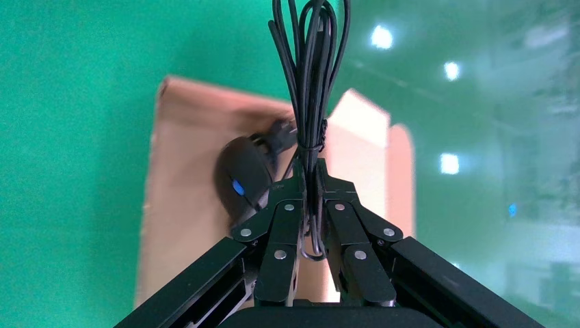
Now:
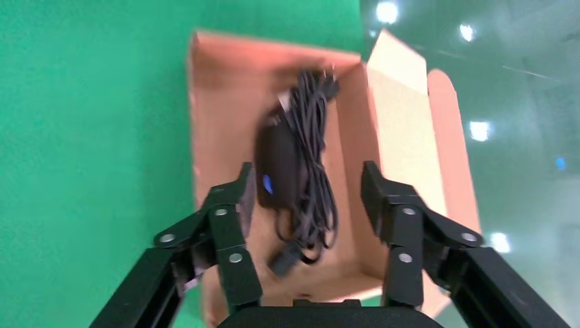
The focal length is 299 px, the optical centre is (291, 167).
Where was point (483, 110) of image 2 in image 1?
[450, 150]
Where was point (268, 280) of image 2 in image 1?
hidden
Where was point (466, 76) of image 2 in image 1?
[440, 116]
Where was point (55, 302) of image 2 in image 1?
out of view
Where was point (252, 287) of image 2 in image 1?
on the gripper
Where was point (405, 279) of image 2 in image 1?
on the gripper
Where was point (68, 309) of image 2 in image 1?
out of view
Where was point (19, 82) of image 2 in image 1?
out of view
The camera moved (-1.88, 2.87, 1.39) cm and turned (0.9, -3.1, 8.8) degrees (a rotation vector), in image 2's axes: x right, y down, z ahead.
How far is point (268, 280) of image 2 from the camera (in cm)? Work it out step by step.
In image 1: hidden, so can't triangulate
Depth ≈ 27.1 cm
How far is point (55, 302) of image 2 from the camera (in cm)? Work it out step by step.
In image 1: out of view, so can't triangulate
Depth ≈ 20.0 cm
